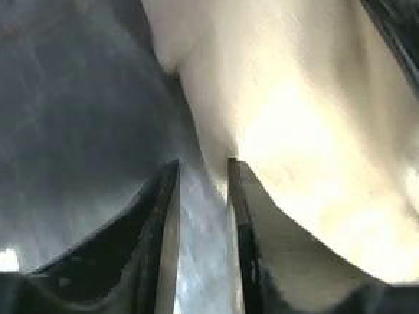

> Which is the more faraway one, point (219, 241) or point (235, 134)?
I think point (219, 241).
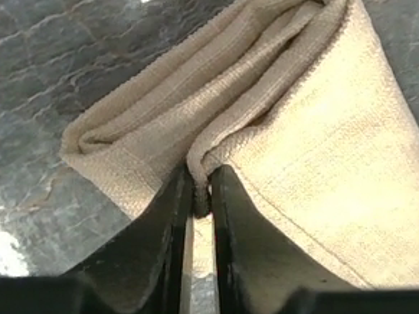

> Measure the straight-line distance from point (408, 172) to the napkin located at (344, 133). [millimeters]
That's roughly 47 mm.
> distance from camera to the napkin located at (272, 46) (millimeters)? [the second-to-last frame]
Somewhere near 139 mm.
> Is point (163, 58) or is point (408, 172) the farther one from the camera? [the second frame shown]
I think point (408, 172).
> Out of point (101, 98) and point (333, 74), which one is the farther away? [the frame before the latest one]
I think point (333, 74).
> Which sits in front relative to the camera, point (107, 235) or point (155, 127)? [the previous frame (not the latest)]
Point (107, 235) is the nearer one.
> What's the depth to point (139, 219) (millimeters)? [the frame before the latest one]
Its depth is about 106 mm.
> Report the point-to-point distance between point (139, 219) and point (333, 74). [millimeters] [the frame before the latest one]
Roughly 74 mm in a straight line.
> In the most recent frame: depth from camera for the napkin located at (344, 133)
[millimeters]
Maybe 173 mm.
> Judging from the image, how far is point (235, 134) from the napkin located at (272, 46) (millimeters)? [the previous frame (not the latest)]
Close to 26 mm.
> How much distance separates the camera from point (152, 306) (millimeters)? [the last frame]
I'd estimate 71 mm.
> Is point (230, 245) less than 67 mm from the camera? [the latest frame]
No
